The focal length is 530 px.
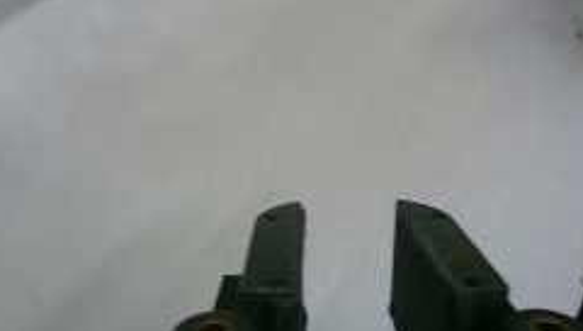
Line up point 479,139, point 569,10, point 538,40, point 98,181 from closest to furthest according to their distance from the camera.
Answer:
point 98,181, point 479,139, point 538,40, point 569,10

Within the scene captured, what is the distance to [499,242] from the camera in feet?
0.611

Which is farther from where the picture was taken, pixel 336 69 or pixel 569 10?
pixel 569 10

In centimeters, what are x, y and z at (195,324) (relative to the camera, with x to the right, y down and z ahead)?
(-1.3, 2.2, 7.0)

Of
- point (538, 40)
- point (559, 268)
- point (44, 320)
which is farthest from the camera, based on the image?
point (538, 40)

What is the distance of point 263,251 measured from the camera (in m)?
0.087

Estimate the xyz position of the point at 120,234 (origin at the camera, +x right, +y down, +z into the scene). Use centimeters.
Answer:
(-4.9, 2.0, 15.3)

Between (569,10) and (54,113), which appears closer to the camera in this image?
(54,113)

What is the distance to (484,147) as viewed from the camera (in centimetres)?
21.1

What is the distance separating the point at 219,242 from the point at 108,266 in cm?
3.2

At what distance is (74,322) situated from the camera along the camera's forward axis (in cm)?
13.6

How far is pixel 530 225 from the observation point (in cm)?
19.4

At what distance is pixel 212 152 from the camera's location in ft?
0.582

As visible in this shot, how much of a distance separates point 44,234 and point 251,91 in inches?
3.41

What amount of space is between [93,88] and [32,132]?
0.025 meters

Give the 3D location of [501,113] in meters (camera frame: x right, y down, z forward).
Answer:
(0.090, -0.022, 0.226)

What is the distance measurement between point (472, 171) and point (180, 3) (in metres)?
0.131

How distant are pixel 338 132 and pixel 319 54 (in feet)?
0.128

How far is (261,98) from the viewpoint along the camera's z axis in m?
0.196

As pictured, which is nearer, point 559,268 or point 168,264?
point 168,264

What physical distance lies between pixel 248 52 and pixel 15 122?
8.6 centimetres

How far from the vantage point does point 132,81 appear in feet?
0.607

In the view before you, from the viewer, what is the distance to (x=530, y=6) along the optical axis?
27.9 cm
